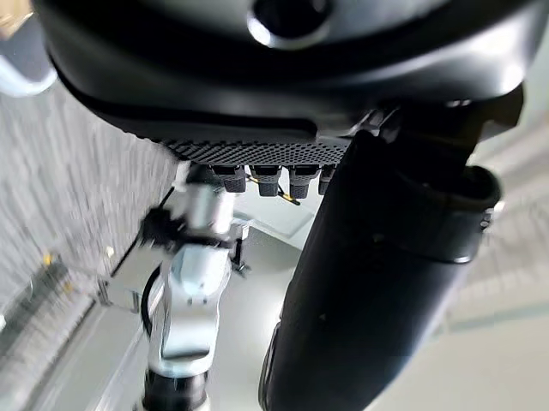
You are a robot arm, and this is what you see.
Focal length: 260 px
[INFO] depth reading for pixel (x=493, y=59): 4.9 cm
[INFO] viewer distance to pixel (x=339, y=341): 8.4 cm
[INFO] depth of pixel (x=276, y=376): 11.0 cm
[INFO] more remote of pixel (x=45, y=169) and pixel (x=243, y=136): Pixel (x=45, y=169)
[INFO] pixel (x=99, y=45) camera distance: 5.0 cm
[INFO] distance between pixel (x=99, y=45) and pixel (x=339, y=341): 9.7 cm
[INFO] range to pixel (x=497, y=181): 6.5 cm
